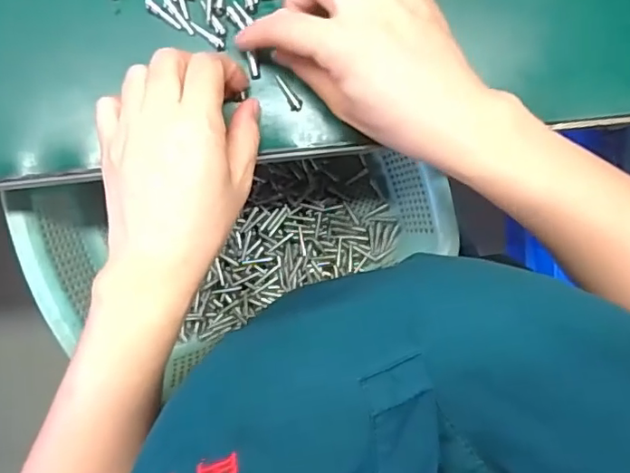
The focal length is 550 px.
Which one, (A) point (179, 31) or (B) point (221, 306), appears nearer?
(A) point (179, 31)

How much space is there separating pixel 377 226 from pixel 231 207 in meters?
0.214

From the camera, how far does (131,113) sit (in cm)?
28.8

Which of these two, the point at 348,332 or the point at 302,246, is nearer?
the point at 348,332

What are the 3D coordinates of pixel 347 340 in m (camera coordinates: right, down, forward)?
(0.013, 0.042, 0.226)

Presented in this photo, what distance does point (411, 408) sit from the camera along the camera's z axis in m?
0.197

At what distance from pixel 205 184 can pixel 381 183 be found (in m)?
0.234

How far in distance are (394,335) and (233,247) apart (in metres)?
0.257

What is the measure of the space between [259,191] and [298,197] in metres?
0.033

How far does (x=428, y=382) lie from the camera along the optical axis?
201 mm

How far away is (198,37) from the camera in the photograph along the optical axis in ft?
1.090

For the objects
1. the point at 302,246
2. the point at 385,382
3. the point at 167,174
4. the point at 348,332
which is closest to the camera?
the point at 385,382

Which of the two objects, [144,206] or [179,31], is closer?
[144,206]

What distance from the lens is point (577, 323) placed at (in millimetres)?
221

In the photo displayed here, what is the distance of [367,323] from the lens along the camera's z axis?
228 mm

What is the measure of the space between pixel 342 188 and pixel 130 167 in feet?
0.759

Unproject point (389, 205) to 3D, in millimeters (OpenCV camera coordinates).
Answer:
(66, -27, 486)

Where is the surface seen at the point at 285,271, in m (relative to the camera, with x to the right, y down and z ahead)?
(-0.024, 0.029, 0.458)

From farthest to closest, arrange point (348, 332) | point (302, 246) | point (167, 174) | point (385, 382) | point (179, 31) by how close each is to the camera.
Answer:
point (302, 246), point (179, 31), point (167, 174), point (348, 332), point (385, 382)

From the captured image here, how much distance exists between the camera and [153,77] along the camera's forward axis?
29.1 cm

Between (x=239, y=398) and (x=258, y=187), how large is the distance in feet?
0.856

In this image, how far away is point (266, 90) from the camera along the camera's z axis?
0.338 metres

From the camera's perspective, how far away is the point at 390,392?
0.205 meters
